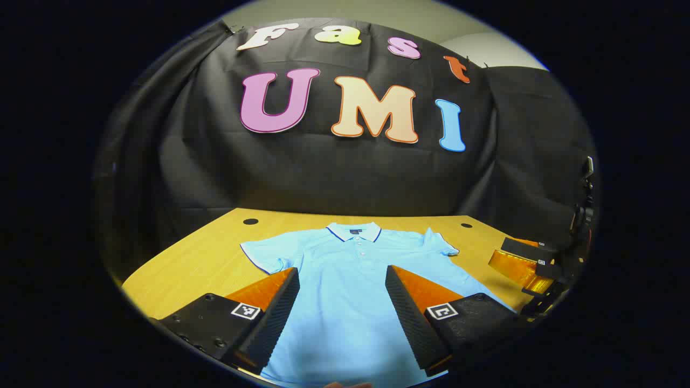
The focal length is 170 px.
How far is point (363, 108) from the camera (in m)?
0.541
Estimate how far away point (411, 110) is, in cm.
55.0
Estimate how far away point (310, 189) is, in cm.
60.6
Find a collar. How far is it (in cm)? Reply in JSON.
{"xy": [341, 229], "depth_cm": 49.1}
